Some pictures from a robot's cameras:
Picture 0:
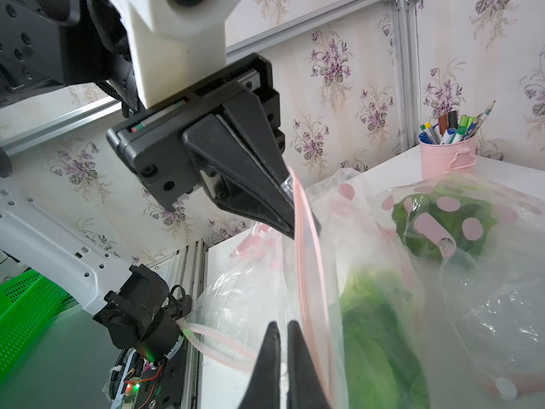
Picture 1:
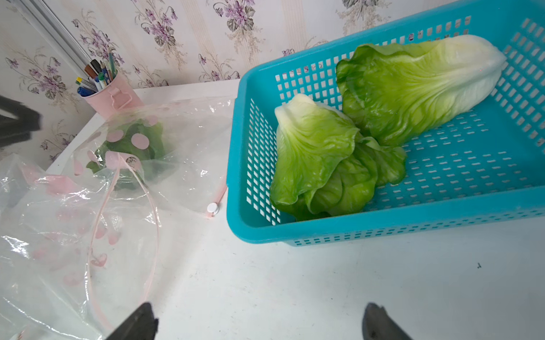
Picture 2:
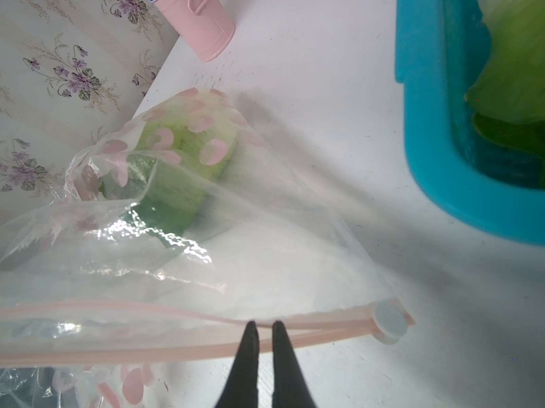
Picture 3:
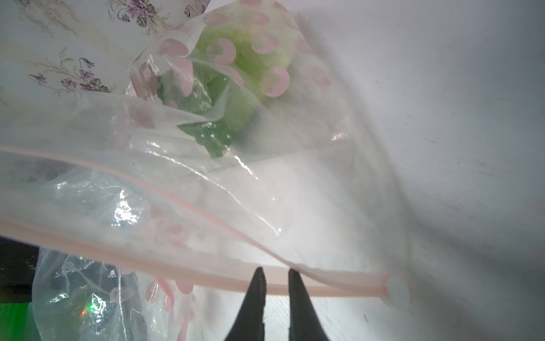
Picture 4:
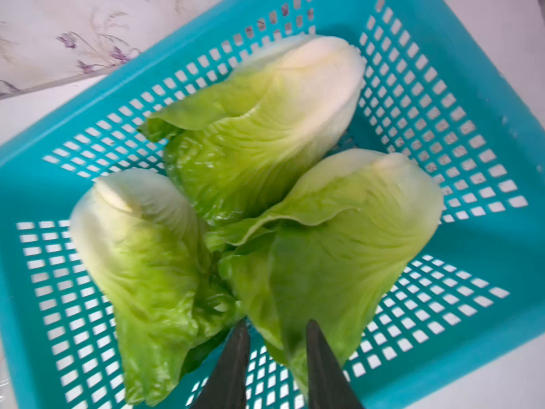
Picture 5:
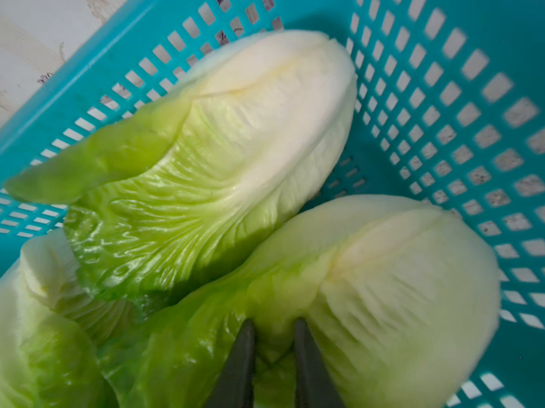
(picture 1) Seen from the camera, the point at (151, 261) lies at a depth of 0.339 m.
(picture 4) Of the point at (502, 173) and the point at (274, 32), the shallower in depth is the point at (502, 173).
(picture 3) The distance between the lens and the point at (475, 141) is 0.124 m.
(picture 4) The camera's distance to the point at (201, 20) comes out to 0.173 m.
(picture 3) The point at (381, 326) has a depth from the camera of 0.123 m.
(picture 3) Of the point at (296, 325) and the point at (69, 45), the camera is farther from the point at (69, 45).
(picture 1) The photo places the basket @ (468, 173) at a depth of 0.297 m.
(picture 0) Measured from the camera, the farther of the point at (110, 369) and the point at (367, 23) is the point at (367, 23).
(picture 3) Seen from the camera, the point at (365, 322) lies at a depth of 0.128 m.
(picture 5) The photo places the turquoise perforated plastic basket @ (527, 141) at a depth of 0.074 m.
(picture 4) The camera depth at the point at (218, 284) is 0.173 m.
